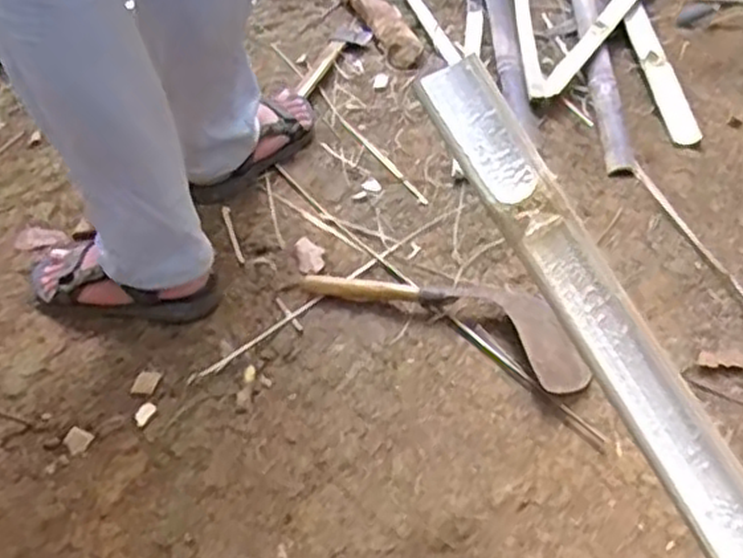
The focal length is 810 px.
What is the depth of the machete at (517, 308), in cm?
102.2
